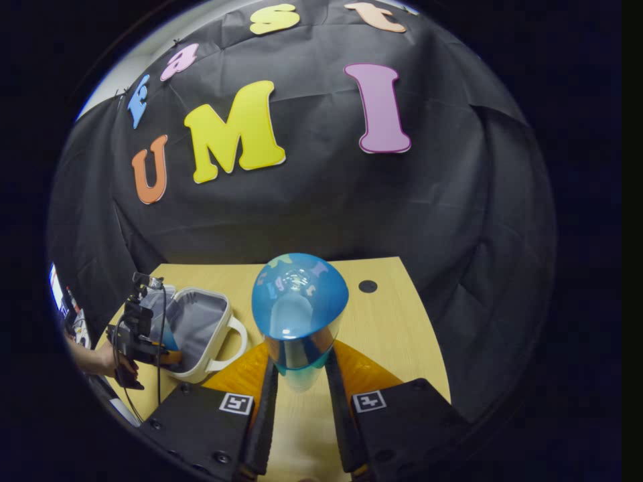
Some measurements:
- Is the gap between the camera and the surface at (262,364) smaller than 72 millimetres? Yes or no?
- No.
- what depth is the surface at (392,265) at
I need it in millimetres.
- Approximately 651 millimetres.
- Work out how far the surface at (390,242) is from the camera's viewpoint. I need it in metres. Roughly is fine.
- Approximately 0.68 metres.
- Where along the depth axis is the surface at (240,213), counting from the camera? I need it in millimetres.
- Approximately 658 millimetres.
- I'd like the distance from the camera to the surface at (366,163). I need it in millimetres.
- Approximately 540 millimetres.
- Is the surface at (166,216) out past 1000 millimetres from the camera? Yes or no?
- No.
